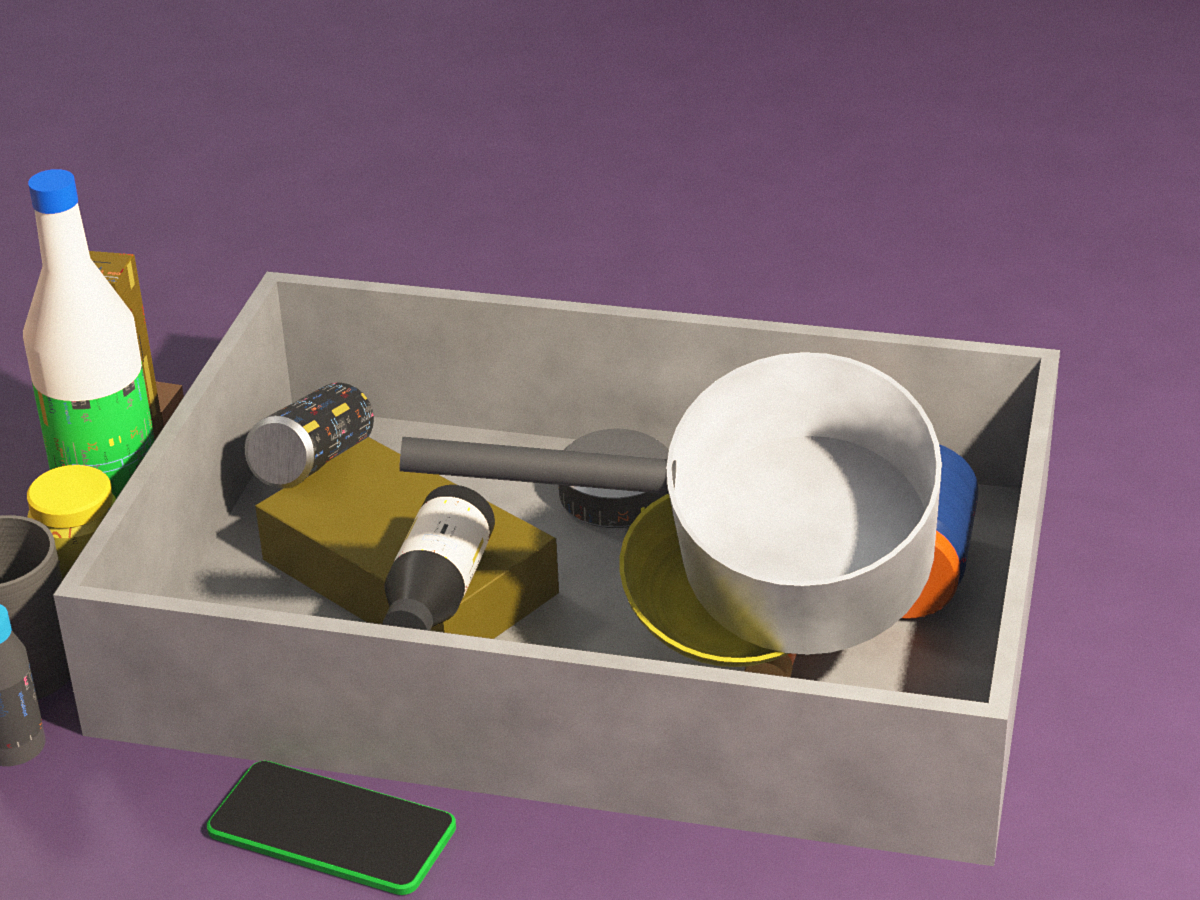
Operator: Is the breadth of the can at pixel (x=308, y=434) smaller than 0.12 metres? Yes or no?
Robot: yes
